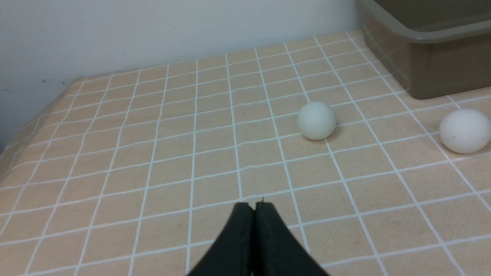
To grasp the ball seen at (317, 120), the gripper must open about four centimetres.
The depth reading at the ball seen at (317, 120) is thirty-four centimetres.
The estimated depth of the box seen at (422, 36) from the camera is thirty-one centimetres.
